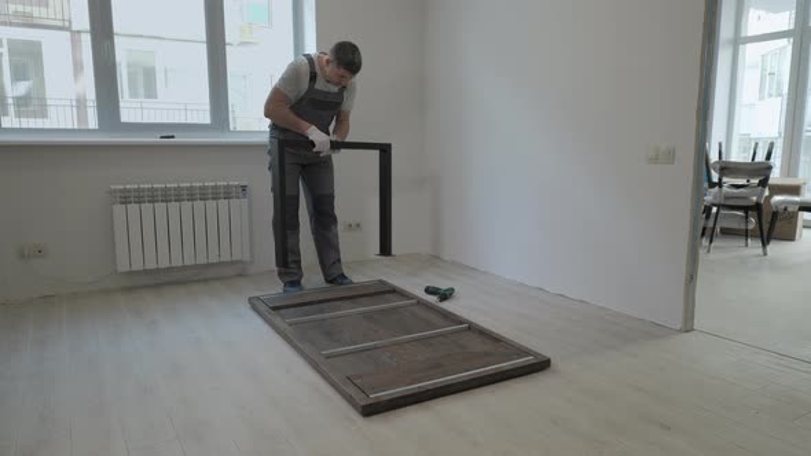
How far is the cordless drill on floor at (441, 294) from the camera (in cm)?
327.1
